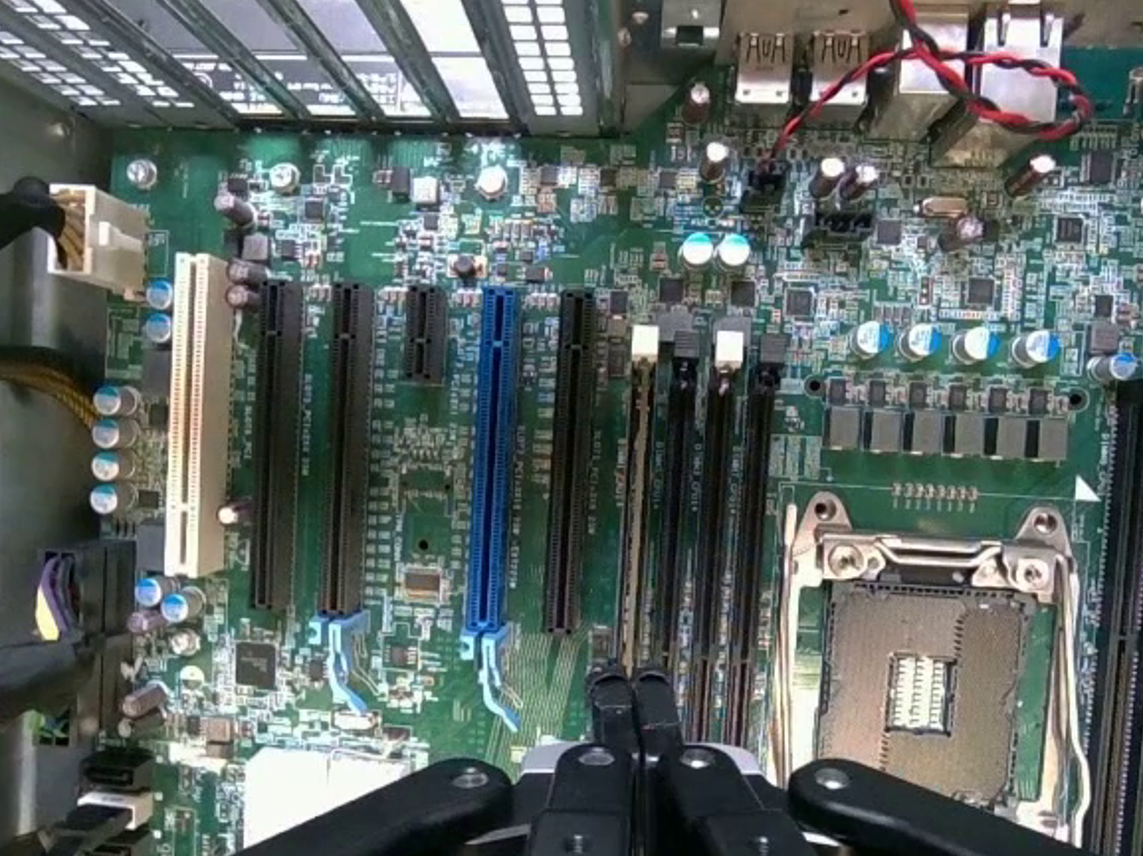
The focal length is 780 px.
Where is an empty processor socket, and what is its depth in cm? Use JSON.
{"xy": [926, 678], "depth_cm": 20.4}
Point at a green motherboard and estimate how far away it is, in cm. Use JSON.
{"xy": [409, 488], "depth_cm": 21.6}
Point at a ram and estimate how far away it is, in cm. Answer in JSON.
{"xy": [636, 508], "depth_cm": 20.6}
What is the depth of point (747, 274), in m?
0.206
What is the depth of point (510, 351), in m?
0.203
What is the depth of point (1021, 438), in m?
0.195
